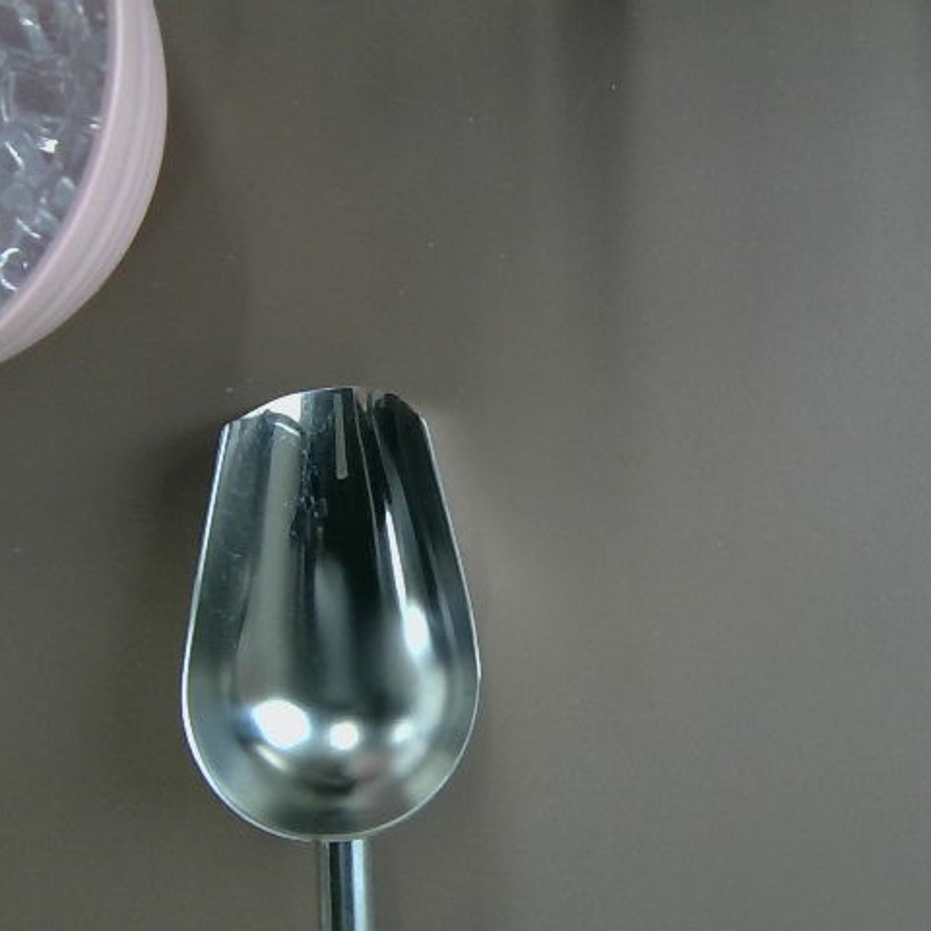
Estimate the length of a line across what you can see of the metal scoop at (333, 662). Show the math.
Physical size ≈ 14.7 cm
Endpoints: (308, 839), (372, 392)
Size in the image = √((372 − 308)² + (839 − 392)²) = 452 px
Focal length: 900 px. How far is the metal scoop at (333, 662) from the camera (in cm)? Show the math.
Depth = focal length × physical size / size in the image = 900 × 14.7 / 452 = 29.3 cm
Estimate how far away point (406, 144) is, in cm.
31.4
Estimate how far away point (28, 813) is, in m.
0.336
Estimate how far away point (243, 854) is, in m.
0.335
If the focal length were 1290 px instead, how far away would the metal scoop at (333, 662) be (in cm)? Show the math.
Depth = focal length × physical size / size in the image = 1290 × 14.7 / 452 = 42.0 cm
